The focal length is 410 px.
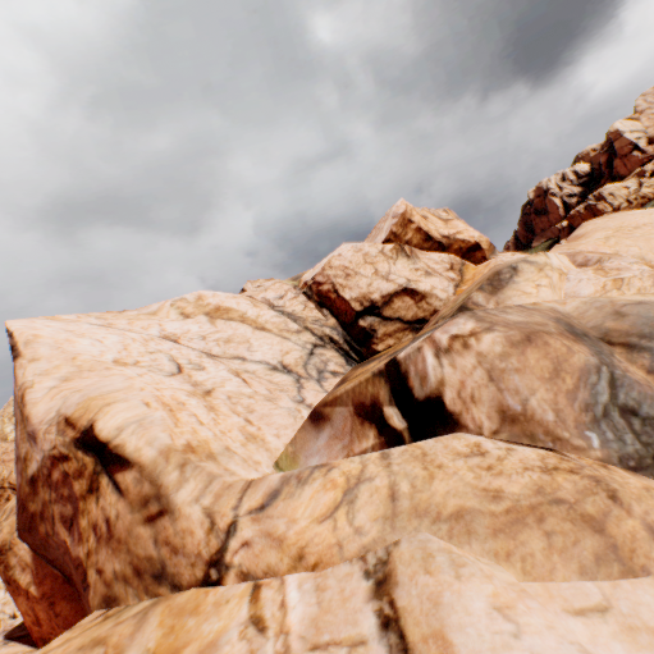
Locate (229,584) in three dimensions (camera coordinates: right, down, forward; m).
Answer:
(-1.59, 4.24, 6.62)

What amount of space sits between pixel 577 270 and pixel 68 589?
23.3 m

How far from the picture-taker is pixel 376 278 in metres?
20.7

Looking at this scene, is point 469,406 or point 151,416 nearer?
point 469,406

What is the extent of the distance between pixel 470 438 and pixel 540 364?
6.78ft

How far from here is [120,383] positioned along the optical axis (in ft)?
35.9

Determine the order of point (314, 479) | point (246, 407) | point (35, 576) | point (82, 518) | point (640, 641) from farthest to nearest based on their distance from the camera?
point (35, 576)
point (246, 407)
point (82, 518)
point (314, 479)
point (640, 641)

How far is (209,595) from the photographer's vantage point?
6528mm

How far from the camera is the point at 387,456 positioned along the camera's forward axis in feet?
25.2

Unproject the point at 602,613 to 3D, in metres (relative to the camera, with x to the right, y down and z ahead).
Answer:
(3.56, 3.72, 4.92)

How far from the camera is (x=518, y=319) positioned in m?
8.71

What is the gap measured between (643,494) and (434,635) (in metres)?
4.23

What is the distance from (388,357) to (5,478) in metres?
64.8

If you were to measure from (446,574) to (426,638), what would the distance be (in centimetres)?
98

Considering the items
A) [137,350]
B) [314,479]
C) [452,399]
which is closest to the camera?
[314,479]

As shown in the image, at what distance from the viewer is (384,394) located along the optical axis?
27.9 ft

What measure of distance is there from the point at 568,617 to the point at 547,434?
3417 millimetres

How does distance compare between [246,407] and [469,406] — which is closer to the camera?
[469,406]

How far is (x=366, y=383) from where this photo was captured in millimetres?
8739

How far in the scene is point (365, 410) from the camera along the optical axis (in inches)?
347

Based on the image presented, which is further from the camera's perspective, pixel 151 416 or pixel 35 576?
pixel 35 576

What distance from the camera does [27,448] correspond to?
9.79 m

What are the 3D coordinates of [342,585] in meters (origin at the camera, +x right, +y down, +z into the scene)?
(0.22, 3.64, 5.55)
